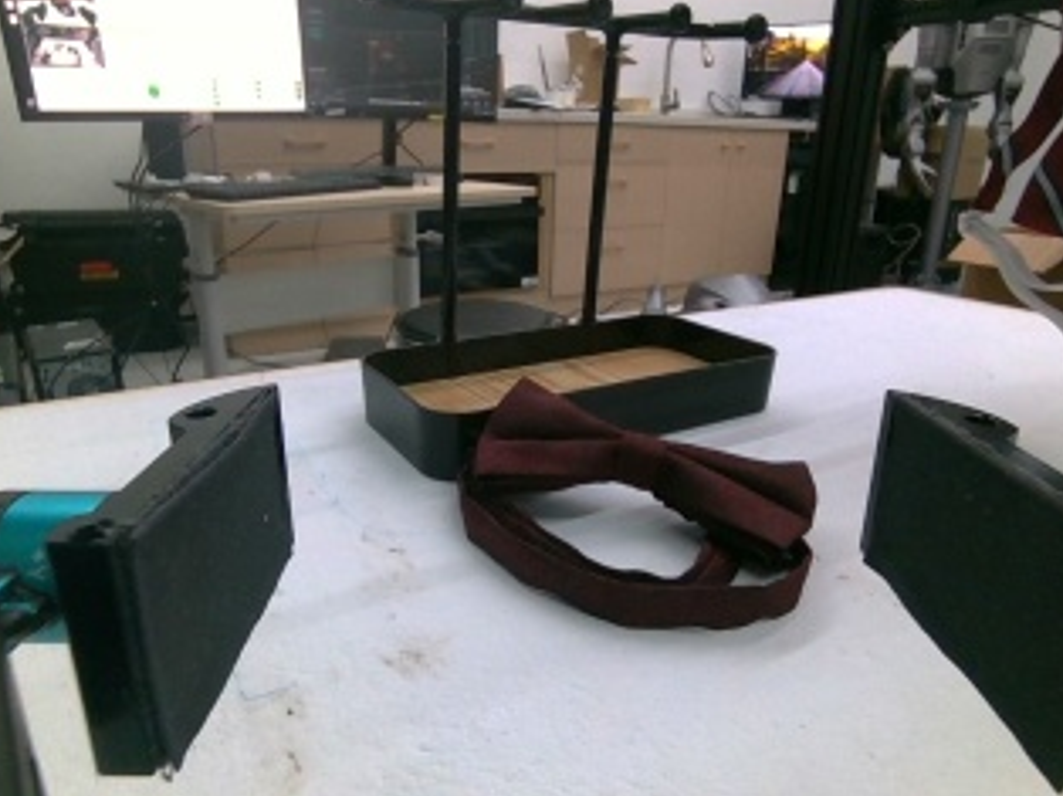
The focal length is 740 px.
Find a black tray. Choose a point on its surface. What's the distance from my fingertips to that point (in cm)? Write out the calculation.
Where the fingertips would meet: pixel (567, 441), depth ≈ 11.4 cm
Black tray: pixel (705, 387), depth ≈ 35.1 cm
Ahead = object depth − fingertip depth = 35.1 − 11.4 = 23.7 cm
Right of the fingertips ≈ 8.6 cm
Down from the fingertips ≈ -1.0 cm
Straight-line distance = √(ahead² + right² + down²) = √(23.7² + 8.6² + (-1.0)²) = 25.2 cm
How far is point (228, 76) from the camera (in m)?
1.586
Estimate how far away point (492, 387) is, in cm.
38.1
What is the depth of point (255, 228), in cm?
238.8
